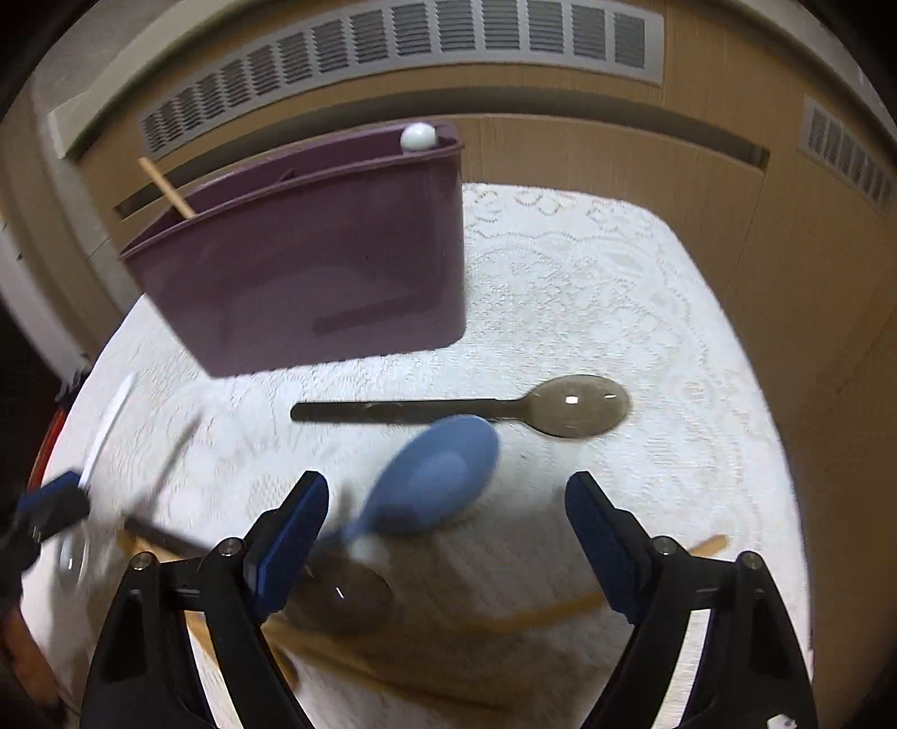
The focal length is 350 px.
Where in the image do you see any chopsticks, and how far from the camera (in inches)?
(533, 617), 4.1 inches
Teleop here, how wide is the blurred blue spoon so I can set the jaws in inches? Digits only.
1.4
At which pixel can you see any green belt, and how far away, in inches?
Not in frame.
